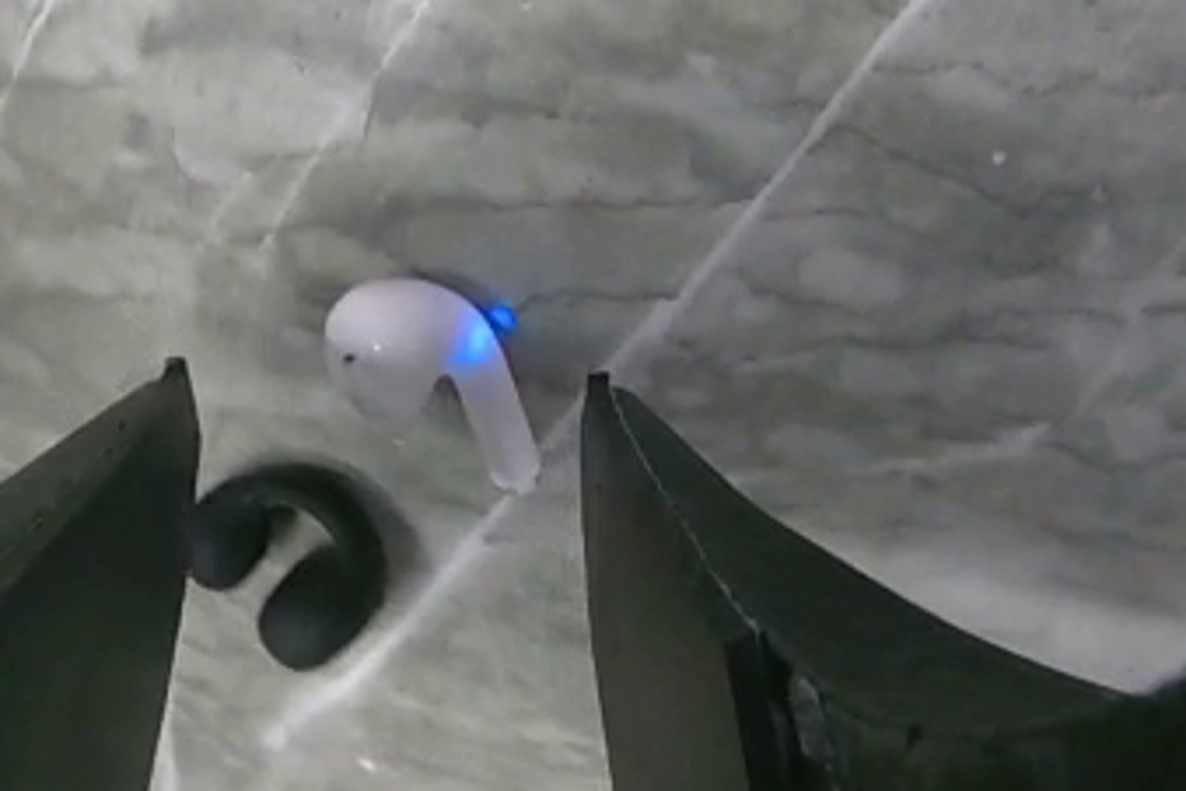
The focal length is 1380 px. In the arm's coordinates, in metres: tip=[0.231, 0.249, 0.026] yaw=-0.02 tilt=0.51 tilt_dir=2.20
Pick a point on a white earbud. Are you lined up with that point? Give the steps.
White earbud: pixel (425, 358)
Where the gripper would land: (417, 362)
Offset right in the picture: about 0.001 m
Offset up in the picture: about 0.001 m
Picture right, in the arm's axes = (cos(yaw), sin(yaw)) = (cos(-0.02), sin(-0.02)) = (1.000, -0.020)
Picture up, in the arm's axes = (-sin(yaw), cos(yaw)) = (0.020, 1.000)
Move = offset right * picture right + offset up * picture up = 0.001 * (1.000, -0.020) + 0.001 * (0.020, 1.000) = (0.001, 0.001) m
Target = tip + move = (0.231, 0.249) + (0.001, 0.001) = (0.232, 0.250) m
Distance to move = sqrt(0.001^2 + 0.001^2) = 0.001 m
Lined up (within 0.02 m)? 0.001 < 0.02, so yes
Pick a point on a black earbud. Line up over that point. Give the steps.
Black earbud: pixel (278, 551)
Where the gripper would land: (417, 362)
Offset right in the picture: about -0.021 m
Offset up in the picture: about -0.035 m
Picture right, in the arm's axes = (cos(yaw), sin(yaw)) = (cos(-0.02), sin(-0.02)) = (1.000, -0.020)
Picture up, in the arm's axes = (-sin(yaw), cos(yaw)) = (0.020, 1.000)
Move = offset right * picture right + offset up * picture up = -0.021 * (1.000, -0.020) + (-0.035) * (0.020, 1.000) = (-0.022, -0.035) m
Target = tip + move = (0.231, 0.249) + (-0.022, -0.035) = (0.209, 0.214) m
Distance to move = sqrt((-0.022)^2 + (-0.035)^2) = 0.041 m
Lined up before the move (within 0.02 m)? 0.041 >= 0.02, so no
